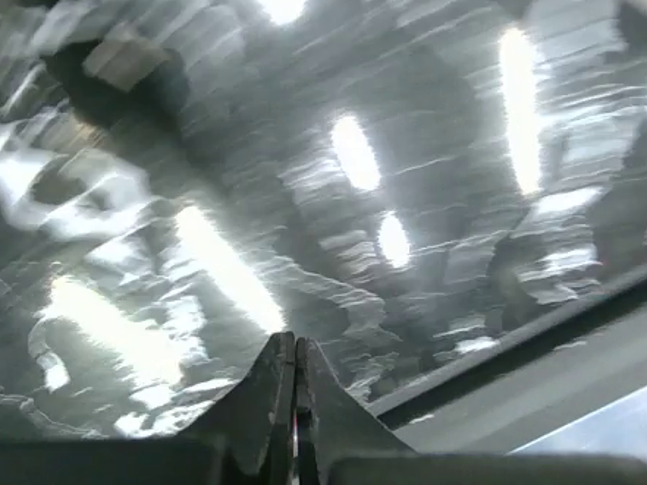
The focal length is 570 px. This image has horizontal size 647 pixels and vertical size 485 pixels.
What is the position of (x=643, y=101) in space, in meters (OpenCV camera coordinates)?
(0.101, -0.044, 0.185)

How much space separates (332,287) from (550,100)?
0.09m

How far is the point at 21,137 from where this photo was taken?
121 mm

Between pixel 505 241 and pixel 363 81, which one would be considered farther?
pixel 505 241

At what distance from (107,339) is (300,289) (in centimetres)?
6.3

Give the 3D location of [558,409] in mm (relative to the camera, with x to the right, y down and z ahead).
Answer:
(150, 107, 363)

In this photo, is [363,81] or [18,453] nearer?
[18,453]

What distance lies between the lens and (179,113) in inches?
5.15

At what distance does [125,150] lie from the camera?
0.433ft

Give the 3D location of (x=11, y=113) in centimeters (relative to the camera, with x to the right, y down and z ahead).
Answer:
(-6.5, -2.7, 11.7)

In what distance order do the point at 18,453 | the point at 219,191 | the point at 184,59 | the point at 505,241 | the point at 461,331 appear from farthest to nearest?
1. the point at 461,331
2. the point at 505,241
3. the point at 219,191
4. the point at 184,59
5. the point at 18,453

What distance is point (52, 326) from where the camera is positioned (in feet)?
0.53

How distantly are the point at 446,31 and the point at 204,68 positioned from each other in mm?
59

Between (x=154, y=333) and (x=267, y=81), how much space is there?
0.09m

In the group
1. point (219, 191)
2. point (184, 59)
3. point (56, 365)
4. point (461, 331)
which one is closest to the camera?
point (184, 59)

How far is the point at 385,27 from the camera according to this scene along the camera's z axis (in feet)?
0.44

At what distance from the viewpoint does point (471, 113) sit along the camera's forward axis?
0.534 ft

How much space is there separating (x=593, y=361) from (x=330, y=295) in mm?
201

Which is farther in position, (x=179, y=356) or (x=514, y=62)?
(x=179, y=356)

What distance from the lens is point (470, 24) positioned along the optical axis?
142mm

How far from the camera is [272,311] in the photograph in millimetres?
194

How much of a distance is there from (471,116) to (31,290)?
0.13 metres

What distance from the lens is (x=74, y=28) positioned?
0.11 metres
